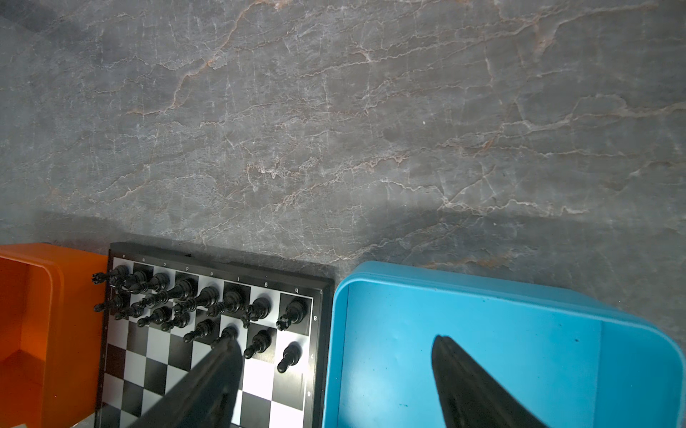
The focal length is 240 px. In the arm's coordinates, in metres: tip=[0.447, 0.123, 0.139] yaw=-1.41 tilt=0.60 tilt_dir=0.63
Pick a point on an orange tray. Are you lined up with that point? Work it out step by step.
Orange tray: at (51, 326)
Going straight down, the gripper lands at: (374, 281)
Gap right in the image: about -0.346 m
Gap up in the image: about -0.054 m
Image right, in the arm's axes = (cos(yaw), sin(yaw)) = (cos(-1.41), sin(-1.41)) = (0.160, -0.987)
Image up, in the arm's axes = (-sin(yaw), cos(yaw)) = (0.987, 0.160)
Move = gap right * image right + gap up * image up = -0.346 * (0.160, -0.987) + (-0.054) * (0.987, 0.160) = (-0.109, 0.333) m
Goal = tip + move = (0.447, 0.123) + (-0.109, 0.333) = (0.338, 0.456) m
Length of the move = sqrt((-0.109)^2 + 0.333^2) = 0.350 m
Lined up (within 0.02 m)? 0.350 >= 0.02, so no
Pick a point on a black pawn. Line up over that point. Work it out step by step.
Black pawn: at (291, 352)
Going straight down, the gripper lands at: (374, 281)
Gap right in the image: about -0.070 m
Gap up in the image: about -0.058 m
Image right, in the arm's axes = (cos(yaw), sin(yaw)) = (cos(-1.41), sin(-1.41)) = (0.160, -0.987)
Image up, in the arm's axes = (-sin(yaw), cos(yaw)) = (0.987, 0.160)
Move = gap right * image right + gap up * image up = -0.070 * (0.160, -0.987) + (-0.058) * (0.987, 0.160) = (-0.068, 0.060) m
Goal = tip + move = (0.447, 0.123) + (-0.068, 0.060) = (0.379, 0.183) m
Length of the move = sqrt((-0.068)^2 + 0.060^2) = 0.091 m
Lined up before the move (within 0.02 m)? 0.091 >= 0.02, so no
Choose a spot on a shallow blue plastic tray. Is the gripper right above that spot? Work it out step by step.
Shallow blue plastic tray: at (584, 363)
Going straight down, the gripper lands at: (374, 281)
Gap right in the image: about 0.148 m
Gap up in the image: about -0.046 m
Image right, in the arm's axes = (cos(yaw), sin(yaw)) = (cos(-1.41), sin(-1.41)) = (0.160, -0.987)
Image up, in the arm's axes = (-sin(yaw), cos(yaw)) = (0.987, 0.160)
Move = gap right * image right + gap up * image up = 0.148 * (0.160, -0.987) + (-0.046) * (0.987, 0.160) = (-0.022, -0.153) m
Goal = tip + move = (0.447, 0.123) + (-0.022, -0.153) = (0.425, -0.030) m
Length of the move = sqrt((-0.022)^2 + (-0.153)^2) = 0.155 m
Lined up (within 0.02 m)? 0.155 >= 0.02, so no
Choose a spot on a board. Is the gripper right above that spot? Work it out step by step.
Board: at (148, 358)
Going straight down, the gripper lands at: (374, 281)
Gap right in the image: about -0.248 m
Gap up in the image: about -0.090 m
Image right, in the arm's axes = (cos(yaw), sin(yaw)) = (cos(-1.41), sin(-1.41)) = (0.160, -0.987)
Image up, in the arm's axes = (-sin(yaw), cos(yaw)) = (0.987, 0.160)
Move = gap right * image right + gap up * image up = -0.248 * (0.160, -0.987) + (-0.090) * (0.987, 0.160) = (-0.129, 0.230) m
Goal = tip + move = (0.447, 0.123) + (-0.129, 0.230) = (0.318, 0.353) m
Length of the move = sqrt((-0.129)^2 + 0.230^2) = 0.264 m
Lined up (within 0.02 m)? 0.264 >= 0.02, so no
